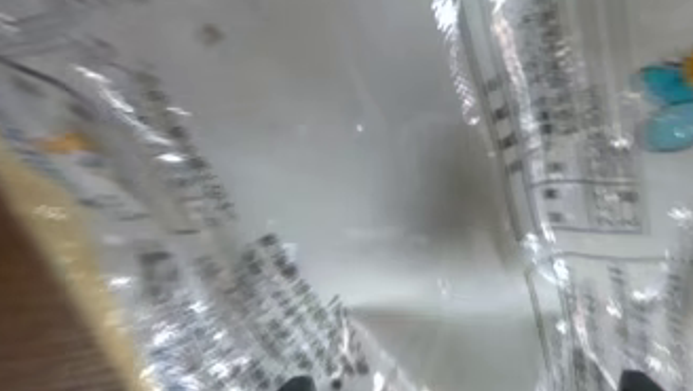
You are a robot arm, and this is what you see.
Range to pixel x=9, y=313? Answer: 0.161 metres.
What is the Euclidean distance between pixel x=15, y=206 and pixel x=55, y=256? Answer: 0.013 metres.
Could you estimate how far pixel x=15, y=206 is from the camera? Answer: 0.147 metres.
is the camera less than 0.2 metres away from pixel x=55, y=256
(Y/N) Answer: Y.
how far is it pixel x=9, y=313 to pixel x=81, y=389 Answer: 0.023 metres.
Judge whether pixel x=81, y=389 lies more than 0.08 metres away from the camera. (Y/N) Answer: Y.
